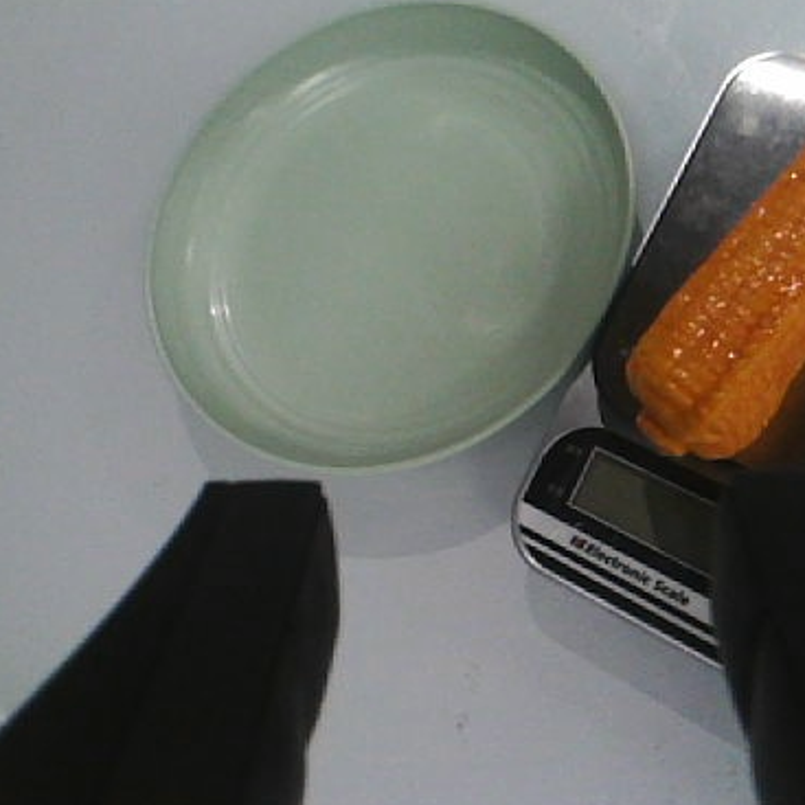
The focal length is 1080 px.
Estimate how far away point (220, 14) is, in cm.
50.3
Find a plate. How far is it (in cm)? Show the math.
Position in the image: (398, 220)
Edge pixels: (195, 402), (588, 75)
Span in the image = √((588 − 195)² + (402 − 75)²) = 511 px
True span ≈ 19.0 cm
Depth = focal length × true span / span in the image = 1080 × 19.0 / 511 = 40.2 cm
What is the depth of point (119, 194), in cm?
48.0
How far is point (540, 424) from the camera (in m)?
0.387
